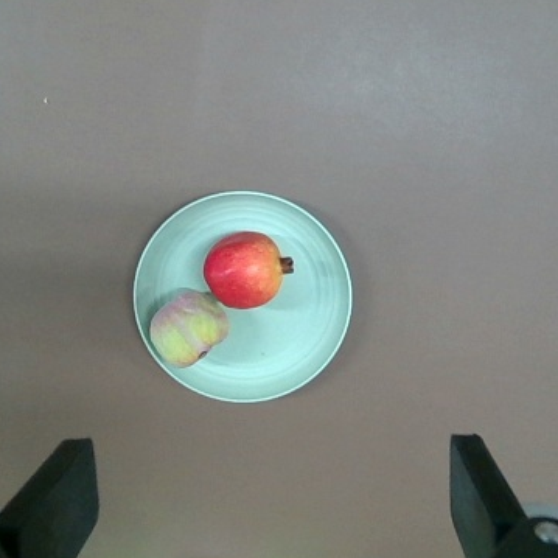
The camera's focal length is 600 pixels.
Estimate the distance between the camera and the apple. (Unit: inches)
21.7
Hey, how wide's the apple in inches?
2.9
